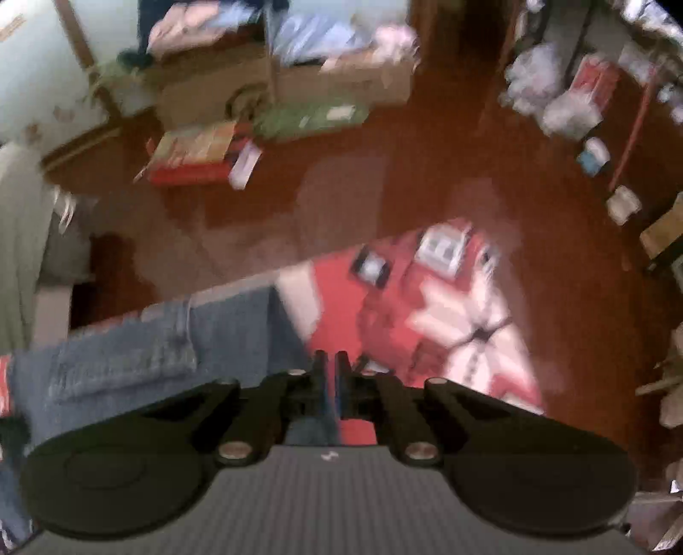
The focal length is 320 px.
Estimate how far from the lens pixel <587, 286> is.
74.8 centimetres.

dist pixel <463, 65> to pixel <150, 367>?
187.4 centimetres.

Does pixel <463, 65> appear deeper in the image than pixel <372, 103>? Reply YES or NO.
YES.

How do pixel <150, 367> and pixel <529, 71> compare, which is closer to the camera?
Pixel <150, 367>.

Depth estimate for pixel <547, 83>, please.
102.5 centimetres.

